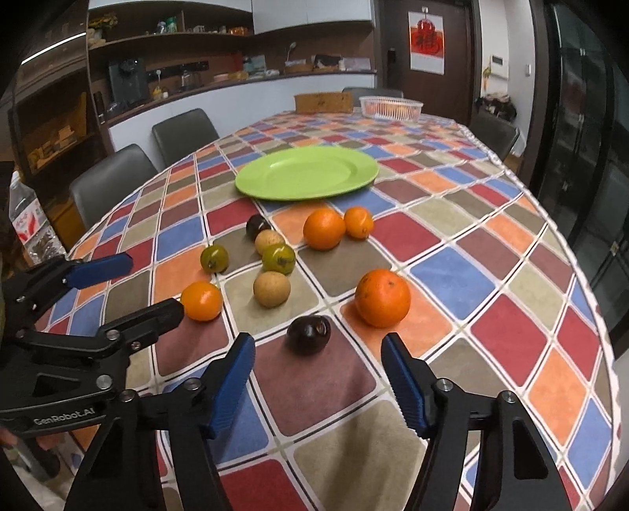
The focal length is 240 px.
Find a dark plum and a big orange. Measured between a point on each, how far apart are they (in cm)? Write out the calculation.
Dark plum: at (308, 334), depth ≈ 14.4 cm
Big orange: at (382, 297), depth ≈ 15.1 cm
Offset in the image plane ≈ 5.2 cm
Depth offset = 15.1 - 14.4 = 0.7 cm
Straight-line distance = √(offset in the image plane² + depth offset²) = √(5.2² + 0.7²) = 5.2 cm
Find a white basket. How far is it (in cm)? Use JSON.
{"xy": [391, 106], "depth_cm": 72.2}
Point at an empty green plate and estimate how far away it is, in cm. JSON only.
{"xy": [306, 173], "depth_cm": 36.2}
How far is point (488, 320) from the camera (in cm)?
16.1
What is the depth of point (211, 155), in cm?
55.3
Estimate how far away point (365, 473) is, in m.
0.098
